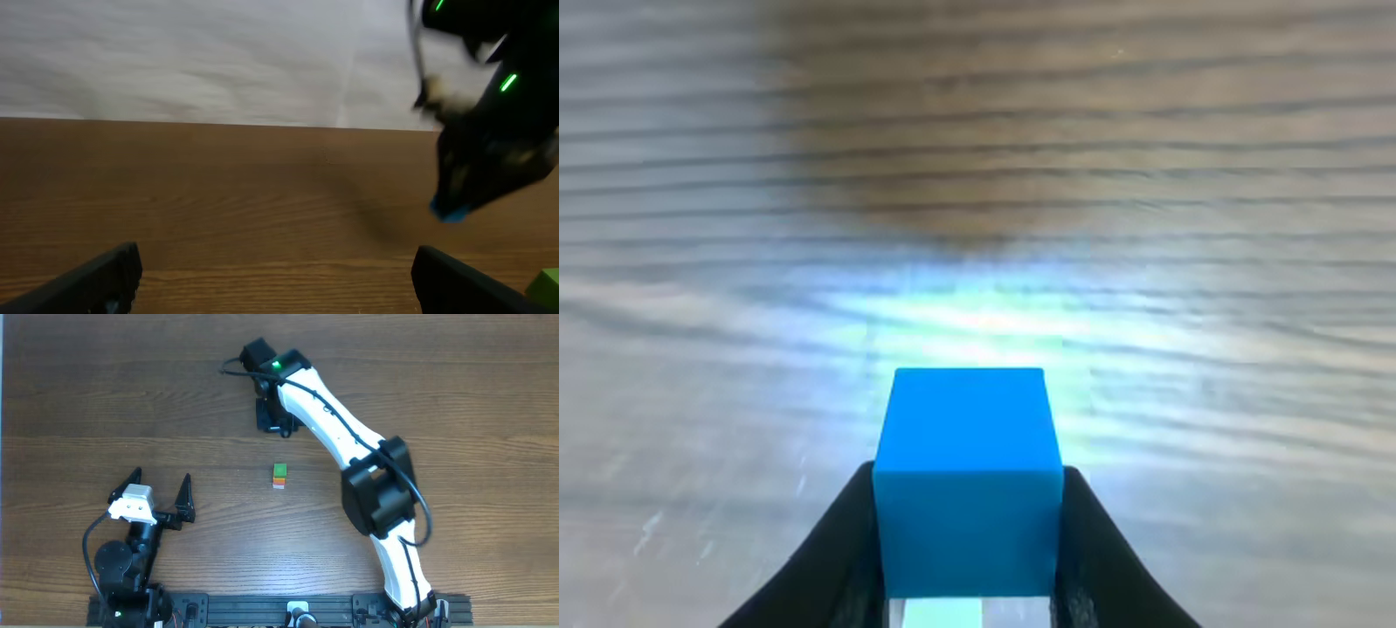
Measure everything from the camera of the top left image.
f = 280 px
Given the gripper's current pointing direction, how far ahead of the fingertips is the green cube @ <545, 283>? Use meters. 0.146m
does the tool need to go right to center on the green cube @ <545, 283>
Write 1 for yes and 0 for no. 1
